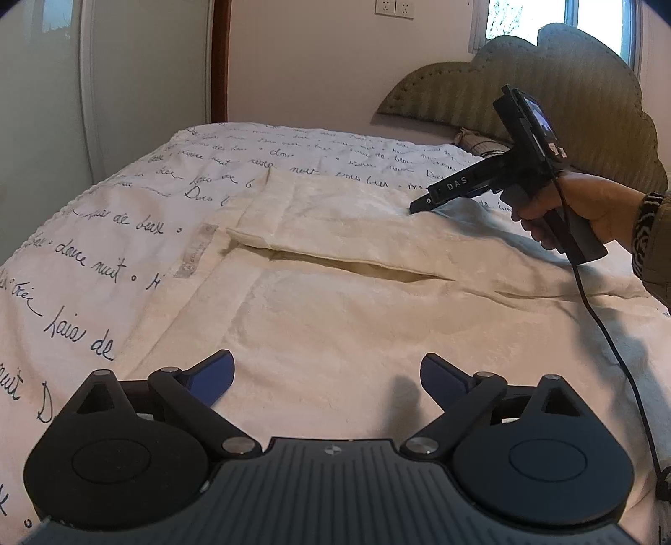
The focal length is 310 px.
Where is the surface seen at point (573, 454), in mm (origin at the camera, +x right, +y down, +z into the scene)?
(53, 38, 46)

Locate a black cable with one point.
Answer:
(608, 336)

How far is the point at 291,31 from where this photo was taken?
101.5 cm

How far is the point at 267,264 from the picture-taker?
0.743 feet

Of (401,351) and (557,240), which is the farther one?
(557,240)

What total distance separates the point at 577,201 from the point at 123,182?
481mm

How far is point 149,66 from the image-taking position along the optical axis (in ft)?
2.281

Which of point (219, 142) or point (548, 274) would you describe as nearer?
point (548, 274)

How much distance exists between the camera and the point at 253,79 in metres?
1.169

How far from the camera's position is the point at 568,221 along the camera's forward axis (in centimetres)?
21.5

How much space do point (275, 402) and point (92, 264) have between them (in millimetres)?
186

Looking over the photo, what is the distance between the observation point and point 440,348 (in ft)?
0.601

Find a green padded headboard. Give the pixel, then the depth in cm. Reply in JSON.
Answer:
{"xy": [545, 84], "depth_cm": 95.1}

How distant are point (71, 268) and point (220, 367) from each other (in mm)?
180

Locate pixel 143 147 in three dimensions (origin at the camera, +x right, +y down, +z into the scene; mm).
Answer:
(-624, -445, 827)

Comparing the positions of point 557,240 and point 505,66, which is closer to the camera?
point 557,240

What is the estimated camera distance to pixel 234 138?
0.484 meters

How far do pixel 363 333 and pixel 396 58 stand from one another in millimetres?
1333

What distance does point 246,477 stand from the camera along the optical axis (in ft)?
0.164
